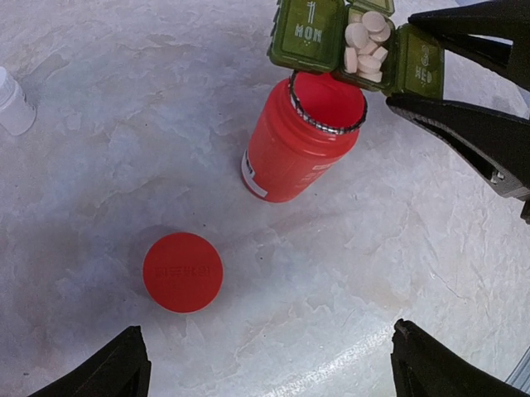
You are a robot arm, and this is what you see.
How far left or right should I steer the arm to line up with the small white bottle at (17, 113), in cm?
left: 19.5
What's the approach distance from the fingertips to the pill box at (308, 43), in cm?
6.3
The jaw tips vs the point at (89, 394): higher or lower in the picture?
Higher.
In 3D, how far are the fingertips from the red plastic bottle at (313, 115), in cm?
9.8
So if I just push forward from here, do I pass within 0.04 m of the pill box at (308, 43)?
No.
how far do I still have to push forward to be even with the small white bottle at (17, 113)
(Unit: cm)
11.5
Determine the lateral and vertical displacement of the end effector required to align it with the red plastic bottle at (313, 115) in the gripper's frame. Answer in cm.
right: 2.1 and up: 6.5
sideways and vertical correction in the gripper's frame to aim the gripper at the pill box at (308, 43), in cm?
right: 1.7 and up: 9.7
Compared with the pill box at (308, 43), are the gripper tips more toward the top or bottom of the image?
Bottom.
